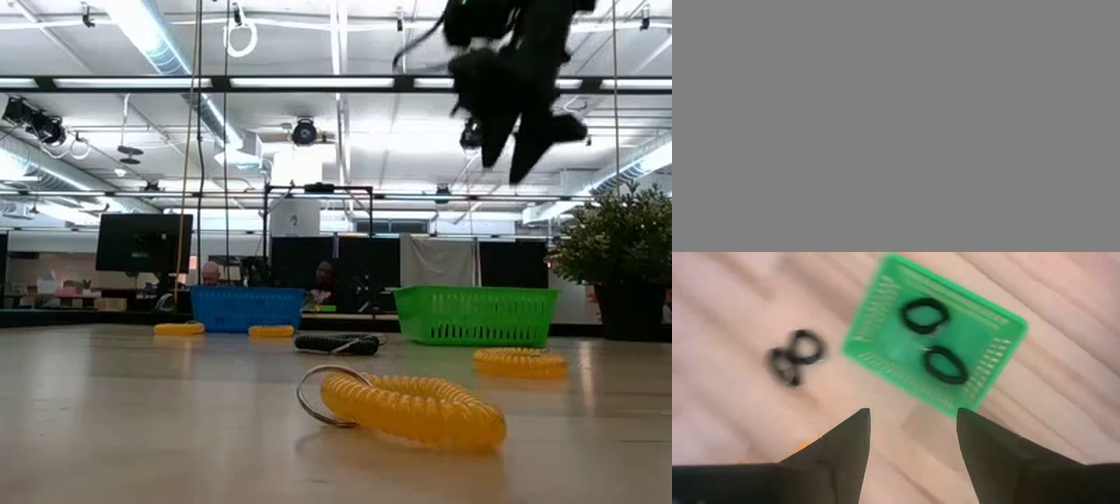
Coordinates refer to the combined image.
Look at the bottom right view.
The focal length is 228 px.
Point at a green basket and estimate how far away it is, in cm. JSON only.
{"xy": [984, 368], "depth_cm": 25.0}
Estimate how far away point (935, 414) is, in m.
0.29
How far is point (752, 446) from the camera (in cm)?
35.6
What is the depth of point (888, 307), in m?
0.27
